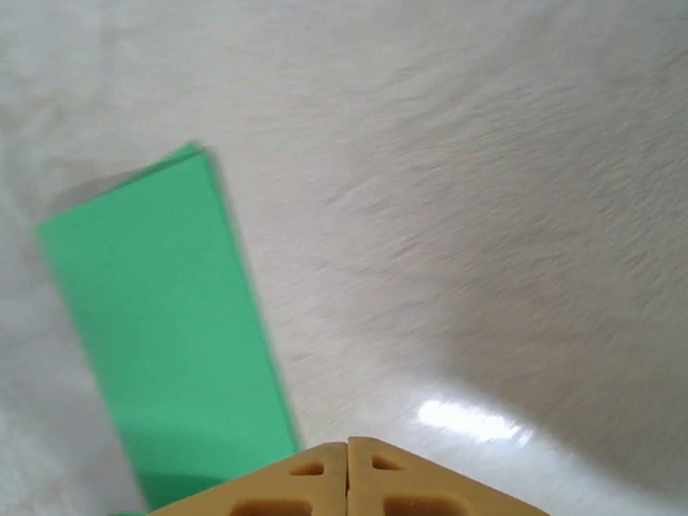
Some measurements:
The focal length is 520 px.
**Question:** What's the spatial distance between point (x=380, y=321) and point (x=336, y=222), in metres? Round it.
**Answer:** 0.02 metres

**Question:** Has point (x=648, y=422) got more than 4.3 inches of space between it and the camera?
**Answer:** No

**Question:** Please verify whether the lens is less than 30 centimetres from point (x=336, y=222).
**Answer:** Yes

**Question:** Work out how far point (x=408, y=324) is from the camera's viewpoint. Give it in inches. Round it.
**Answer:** 4 inches

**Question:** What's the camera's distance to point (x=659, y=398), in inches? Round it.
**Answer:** 3 inches

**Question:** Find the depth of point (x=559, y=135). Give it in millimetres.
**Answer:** 79 millimetres

